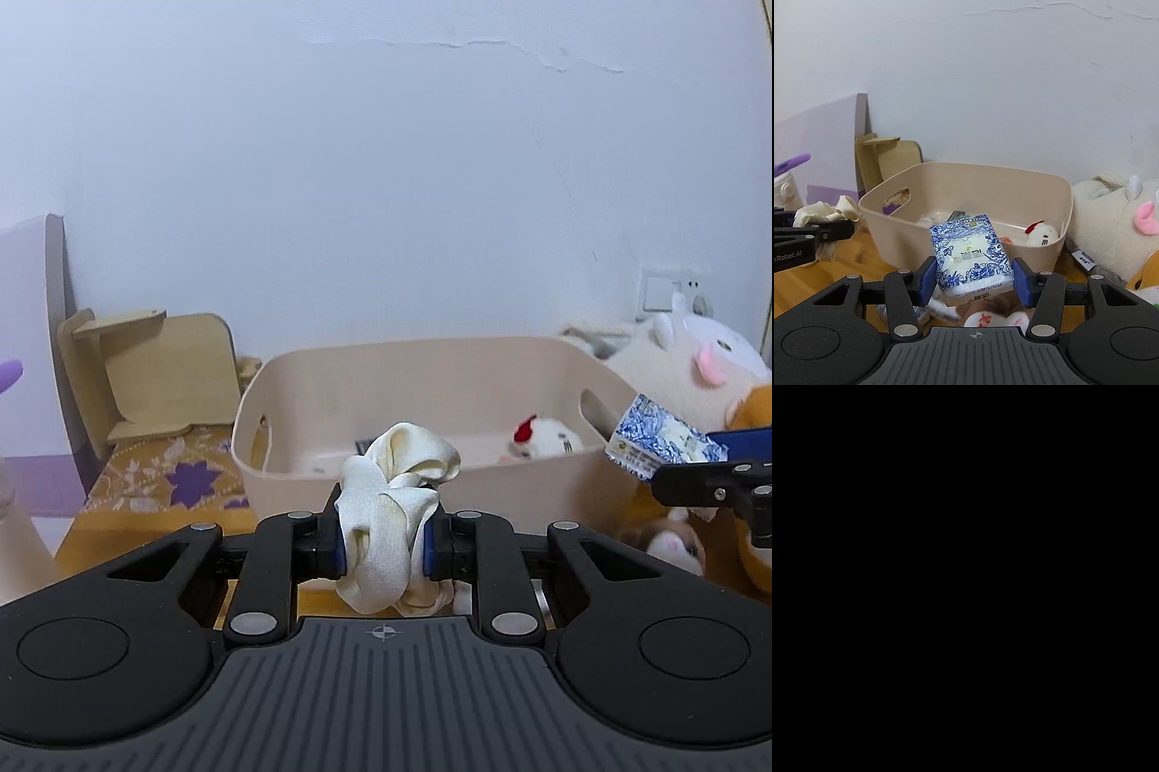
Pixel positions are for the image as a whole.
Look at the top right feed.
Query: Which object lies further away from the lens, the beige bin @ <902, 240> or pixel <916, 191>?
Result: pixel <916, 191>
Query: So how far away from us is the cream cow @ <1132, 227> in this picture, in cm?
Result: 22.6 cm
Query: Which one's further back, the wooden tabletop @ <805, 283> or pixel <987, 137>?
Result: pixel <987, 137>
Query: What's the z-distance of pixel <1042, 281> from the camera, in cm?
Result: 9.6 cm
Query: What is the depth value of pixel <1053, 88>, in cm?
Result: 43.3 cm
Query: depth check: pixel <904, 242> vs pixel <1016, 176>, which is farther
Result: pixel <1016, 176>
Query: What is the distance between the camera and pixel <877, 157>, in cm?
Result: 65.5 cm
